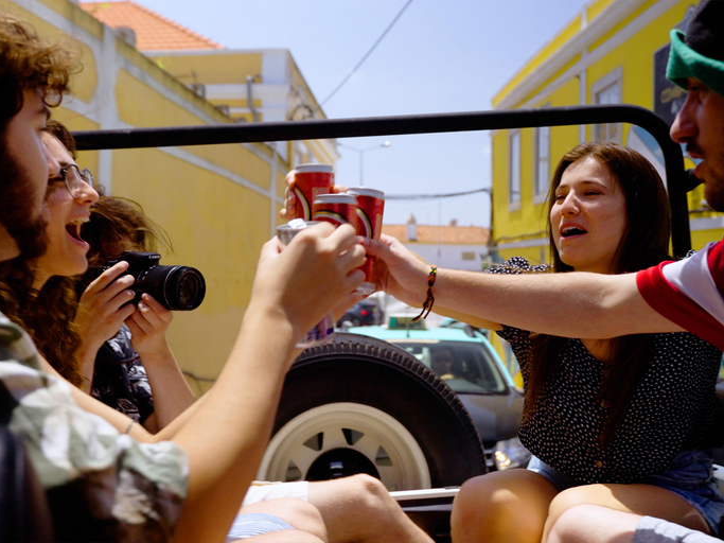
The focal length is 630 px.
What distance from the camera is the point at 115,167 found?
5803 millimetres

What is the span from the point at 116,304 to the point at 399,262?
785 millimetres

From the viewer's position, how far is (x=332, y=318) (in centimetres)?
115

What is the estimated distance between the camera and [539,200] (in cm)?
1159

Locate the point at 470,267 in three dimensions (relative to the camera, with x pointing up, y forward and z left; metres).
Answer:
(0.24, 40.99, -7.04)

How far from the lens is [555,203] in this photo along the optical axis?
2077mm

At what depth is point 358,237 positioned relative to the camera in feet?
4.09

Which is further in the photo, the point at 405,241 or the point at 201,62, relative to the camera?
the point at 405,241

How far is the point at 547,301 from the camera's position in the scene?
5.41 feet

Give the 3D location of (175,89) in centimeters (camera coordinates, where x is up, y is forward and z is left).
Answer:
(218, 747, 223)

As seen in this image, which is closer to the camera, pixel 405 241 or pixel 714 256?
pixel 714 256

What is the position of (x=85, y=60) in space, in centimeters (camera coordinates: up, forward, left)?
(185, 547, 243)

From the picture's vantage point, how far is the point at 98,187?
2.14m

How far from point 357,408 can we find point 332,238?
146 cm

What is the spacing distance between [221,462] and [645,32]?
8754 mm

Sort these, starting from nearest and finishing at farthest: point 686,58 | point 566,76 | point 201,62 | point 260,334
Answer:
point 260,334 < point 686,58 < point 566,76 < point 201,62

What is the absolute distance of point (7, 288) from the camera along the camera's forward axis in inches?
61.8

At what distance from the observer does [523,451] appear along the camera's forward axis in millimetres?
3499

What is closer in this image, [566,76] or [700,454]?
[700,454]

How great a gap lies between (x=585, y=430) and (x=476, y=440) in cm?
63

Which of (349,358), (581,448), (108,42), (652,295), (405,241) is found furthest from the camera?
(405,241)

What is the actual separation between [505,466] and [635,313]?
199 centimetres

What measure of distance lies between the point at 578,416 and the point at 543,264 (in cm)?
59
